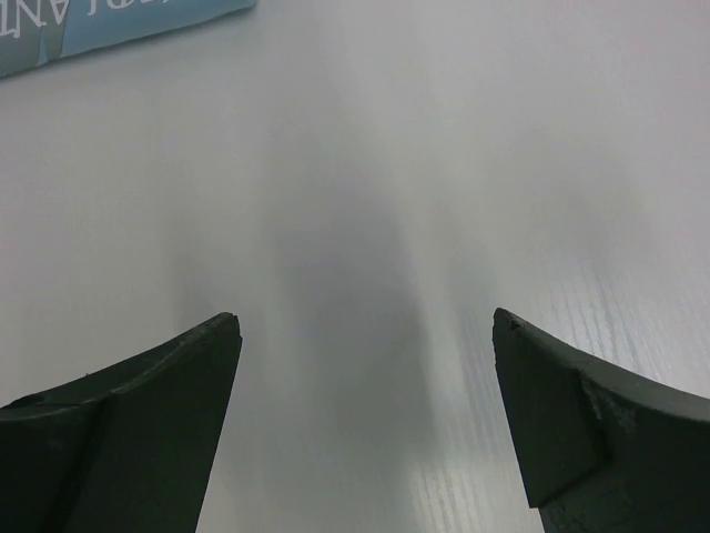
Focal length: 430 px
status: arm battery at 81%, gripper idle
the point at (447,190) further than 13 cm from cam
Answer yes or no. yes
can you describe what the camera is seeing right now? it's a close view of a mostly bare, pale grey surface with soft shadows and reflections on it. two dark gripper fingers come in from the bottom corners, and part of a blue item with white lettering pokes in at the top left. nothing is between the fingers.
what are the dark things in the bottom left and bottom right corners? the gripper's fingers
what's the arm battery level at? the arm battery is at 81%.
If I'm looking through this camera, how far away is the counter @ (444,167)? Roughly is fine. 21 cm.
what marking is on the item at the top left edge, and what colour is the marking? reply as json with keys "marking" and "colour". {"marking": "lettering", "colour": "white"}
